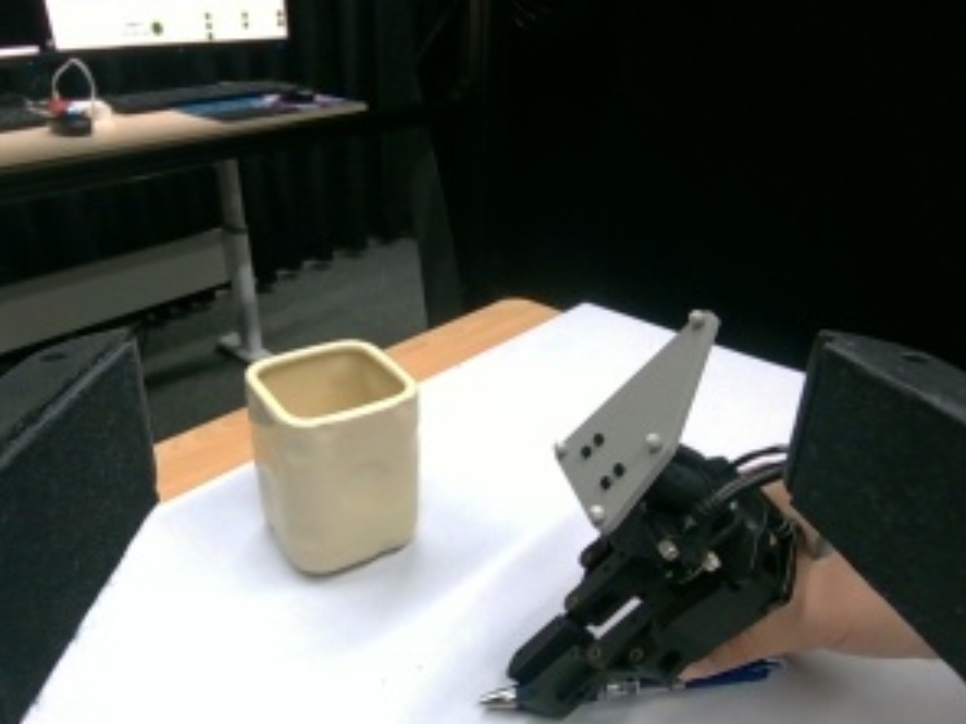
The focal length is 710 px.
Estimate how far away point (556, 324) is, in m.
0.714
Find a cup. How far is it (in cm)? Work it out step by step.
Position in the image: (327, 392)
Edge pixels: (325, 342), (353, 562)
Size in pixels = sqrt((353 - 325)^2 + (562 - 342)^2) = 222 px
Actual size: about 13.0 cm
Distance = focal length * actual size / size in pixels = 710 * 13.0 / 222 = 41.6 cm
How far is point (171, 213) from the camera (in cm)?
215.2
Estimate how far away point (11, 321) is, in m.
1.587
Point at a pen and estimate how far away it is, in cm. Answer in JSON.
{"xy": [500, 699], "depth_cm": 33.2}
